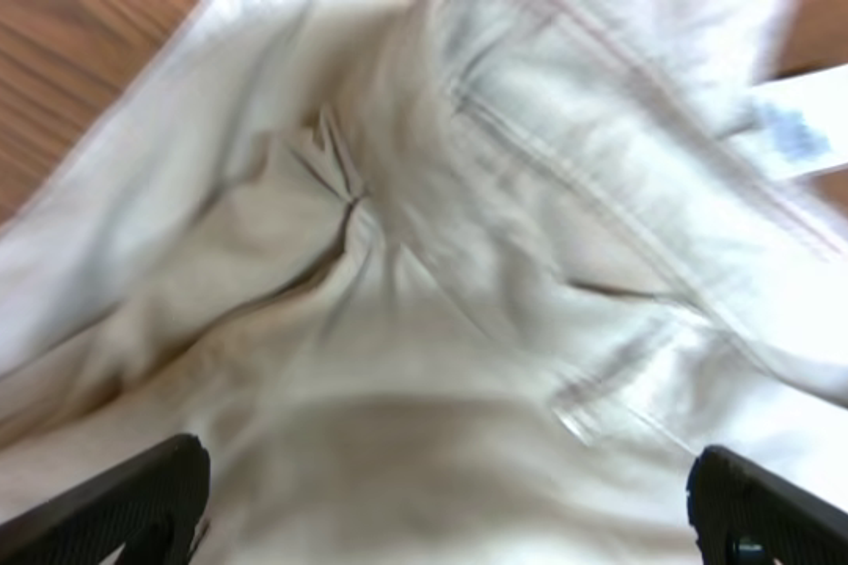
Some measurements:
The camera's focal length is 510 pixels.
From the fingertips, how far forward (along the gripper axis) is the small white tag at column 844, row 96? 11.0 centimeters
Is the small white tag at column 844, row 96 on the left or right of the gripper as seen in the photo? right
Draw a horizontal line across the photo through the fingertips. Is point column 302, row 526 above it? no
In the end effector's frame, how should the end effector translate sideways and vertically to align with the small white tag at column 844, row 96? right 13.2 centimeters, up 5.4 centimeters
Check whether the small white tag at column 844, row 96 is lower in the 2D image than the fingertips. no
